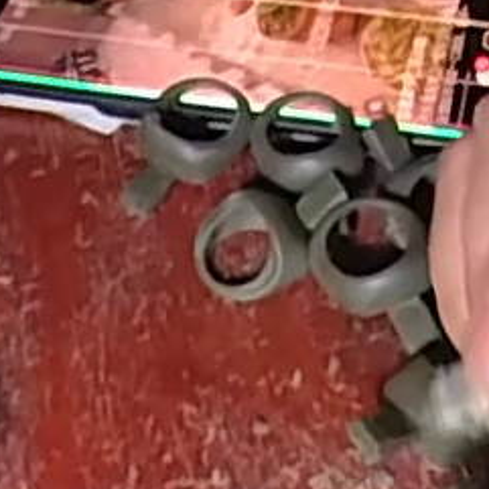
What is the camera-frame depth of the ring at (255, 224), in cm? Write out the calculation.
Edge pixels: (253, 186), (253, 302)
Actual size parallel to the image plane ≈ 2.6 cm
Size in the image = 302 - 186 = 116 px
Focal length ≈ 1200 px
Depth = focal length · actual size / size in the image = 1200 · 2.6 / 116 = 26.9 cm
